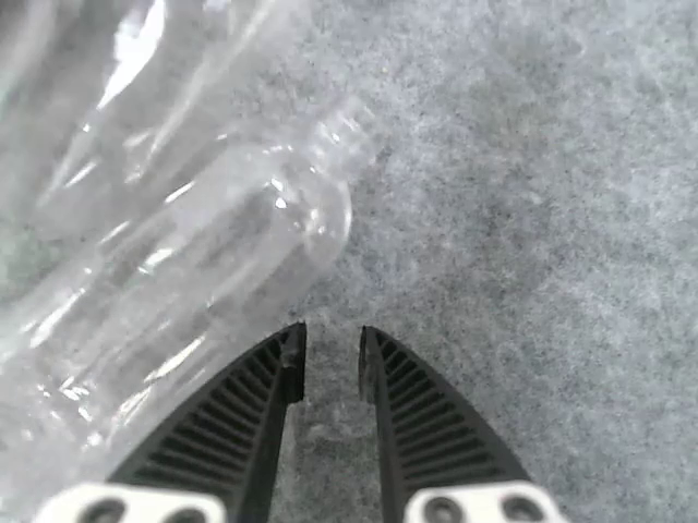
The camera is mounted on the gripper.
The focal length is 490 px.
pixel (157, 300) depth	13.4 centimetres
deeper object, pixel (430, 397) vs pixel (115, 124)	Pixel (115, 124)
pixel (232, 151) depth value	14.0 centimetres
